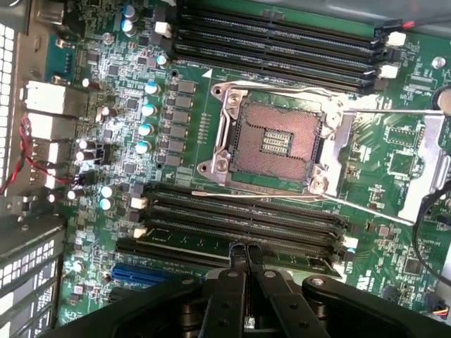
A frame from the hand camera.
Edge to edge, the empty processor socket spans 0.06 metres.
The distance between the lens and the empty processor socket is 0.20 metres.
Relative to the camera, the end latches sits at a depth of 0.19 metres.
